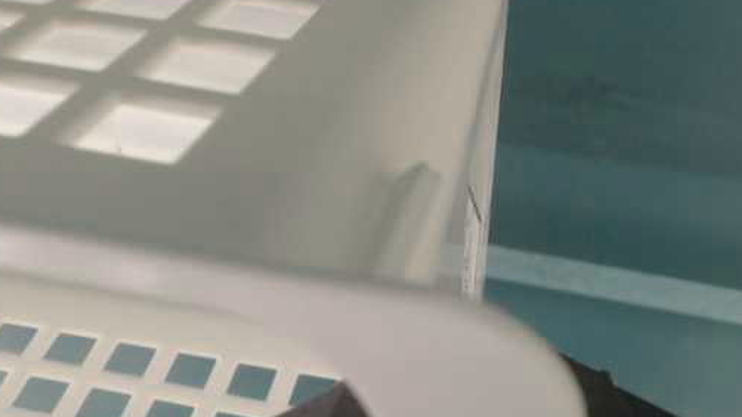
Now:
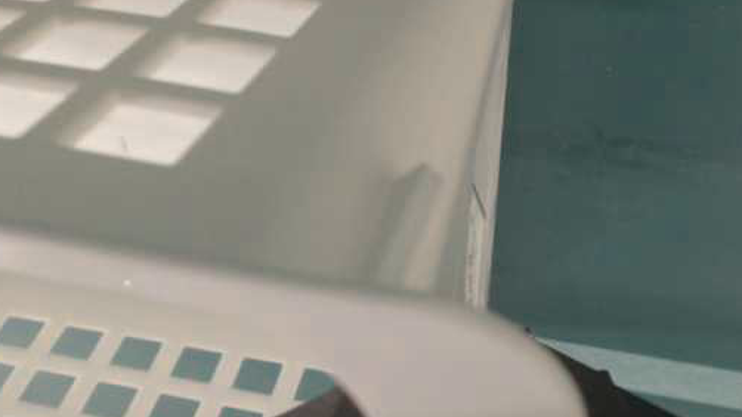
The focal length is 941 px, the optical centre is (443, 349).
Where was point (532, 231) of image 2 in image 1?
[533, 162]
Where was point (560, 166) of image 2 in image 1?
[557, 108]
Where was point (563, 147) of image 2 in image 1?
[560, 93]
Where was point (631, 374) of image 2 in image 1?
[609, 286]
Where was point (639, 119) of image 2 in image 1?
[620, 70]
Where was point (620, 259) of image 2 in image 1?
[602, 187]
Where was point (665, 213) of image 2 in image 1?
[639, 148]
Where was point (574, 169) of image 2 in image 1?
[568, 111]
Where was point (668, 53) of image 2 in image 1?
[644, 18]
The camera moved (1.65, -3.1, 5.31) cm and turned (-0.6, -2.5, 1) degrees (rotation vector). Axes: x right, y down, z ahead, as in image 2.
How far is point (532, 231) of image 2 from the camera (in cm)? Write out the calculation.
In image 1: (533, 162)
Lens distortion: small
With the camera's turn undone = (533, 162) rotated by (0.6, 2.5, -1) degrees = (571, 149)
Parallax in y = 149 - 231 = -82 px
Pixels from centre = 149 - 349 = -200 px
Depth = (focal length * move down - pixels from centre * move ahead) / parallax = (941 * (-3.1) - (-200) * 5.31) / (-82) = (-2917.1 - (-1062)) / (-82) = -1855.1 / (-82) = 22.6 cm
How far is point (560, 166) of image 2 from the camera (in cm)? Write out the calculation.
In image 1: (557, 108)
Lens distortion: small
With the camera's turn undone = (557, 108) rotated by (0.6, 2.5, -1) degrees = (595, 94)
Parallax in y = 94 - 166 = -72 px
Pixels from centre = 94 - 349 = -255 px
Depth = (focal length * move down - pixels from centre * move ahead) / parallax = (941 * (-3.1) - (-255) * 5.31) / (-72) = (-2917.1 - (-1354.05)) / (-72) = -1563.05 / (-72) = 21.7 cm
